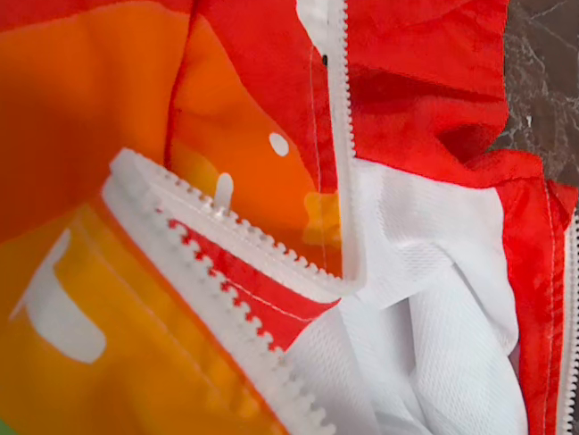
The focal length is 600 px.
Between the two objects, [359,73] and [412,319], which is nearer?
[412,319]

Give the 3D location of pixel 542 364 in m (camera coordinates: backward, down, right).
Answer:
(-0.245, 0.060, 0.112)

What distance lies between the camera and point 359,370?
8.31 inches

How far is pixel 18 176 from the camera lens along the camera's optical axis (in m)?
0.152

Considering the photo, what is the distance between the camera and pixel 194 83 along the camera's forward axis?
192 mm

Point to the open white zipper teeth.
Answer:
(237, 313)

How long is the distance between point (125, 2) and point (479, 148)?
0.193 metres

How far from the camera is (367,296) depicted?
8.87 inches

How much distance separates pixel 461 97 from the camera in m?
0.311

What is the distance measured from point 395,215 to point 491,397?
78 mm

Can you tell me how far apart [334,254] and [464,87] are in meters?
0.149

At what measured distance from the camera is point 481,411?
0.223m

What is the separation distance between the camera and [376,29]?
0.945 ft

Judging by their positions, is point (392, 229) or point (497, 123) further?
point (497, 123)

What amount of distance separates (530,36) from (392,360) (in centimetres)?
23.2

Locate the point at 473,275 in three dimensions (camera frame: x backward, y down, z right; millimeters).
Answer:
(-236, 23, 76)

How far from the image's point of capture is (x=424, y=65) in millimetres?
300
